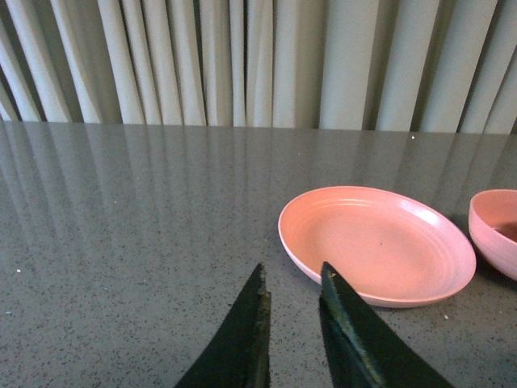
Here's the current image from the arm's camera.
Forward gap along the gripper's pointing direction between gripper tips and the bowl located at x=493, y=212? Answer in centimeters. 23.2 cm
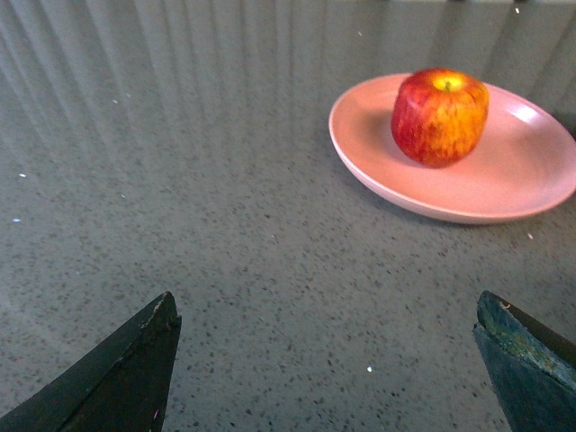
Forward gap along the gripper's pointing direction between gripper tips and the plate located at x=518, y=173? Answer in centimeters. 19.6 cm
